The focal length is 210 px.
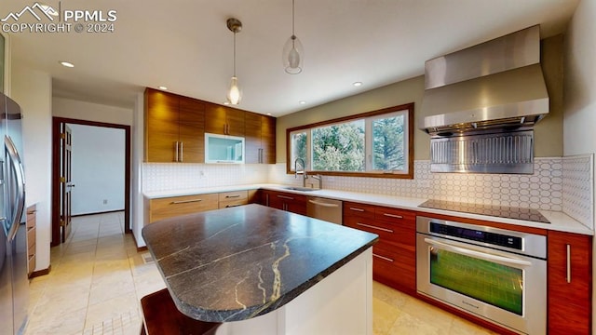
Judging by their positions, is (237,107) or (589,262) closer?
(589,262)

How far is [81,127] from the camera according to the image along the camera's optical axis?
5297 millimetres

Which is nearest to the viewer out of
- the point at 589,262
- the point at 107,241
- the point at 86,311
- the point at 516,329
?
the point at 589,262

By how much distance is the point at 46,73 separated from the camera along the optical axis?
2.45m

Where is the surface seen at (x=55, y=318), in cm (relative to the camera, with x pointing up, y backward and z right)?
(-124, -174, -198)

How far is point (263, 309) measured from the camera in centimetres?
59

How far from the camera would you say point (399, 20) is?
1562mm

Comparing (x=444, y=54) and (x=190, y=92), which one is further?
(x=190, y=92)

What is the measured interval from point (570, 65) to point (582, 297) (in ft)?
5.32

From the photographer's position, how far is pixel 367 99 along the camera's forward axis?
3.00 m

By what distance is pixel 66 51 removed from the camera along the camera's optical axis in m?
2.00

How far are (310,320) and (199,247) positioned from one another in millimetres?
589

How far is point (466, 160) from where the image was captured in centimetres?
215

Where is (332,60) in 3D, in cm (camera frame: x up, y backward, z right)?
(107, -212, 35)

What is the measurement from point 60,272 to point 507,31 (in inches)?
198

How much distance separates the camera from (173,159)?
3.16 meters

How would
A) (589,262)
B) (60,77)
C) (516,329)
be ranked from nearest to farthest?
1. (589,262)
2. (516,329)
3. (60,77)

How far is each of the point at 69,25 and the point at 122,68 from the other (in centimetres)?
72

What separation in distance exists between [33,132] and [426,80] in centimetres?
431

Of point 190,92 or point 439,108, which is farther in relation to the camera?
point 190,92

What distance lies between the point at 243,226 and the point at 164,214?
2.04m

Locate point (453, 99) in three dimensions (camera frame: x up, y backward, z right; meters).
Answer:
(0.61, -1.91, 1.39)

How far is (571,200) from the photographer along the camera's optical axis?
5.23ft
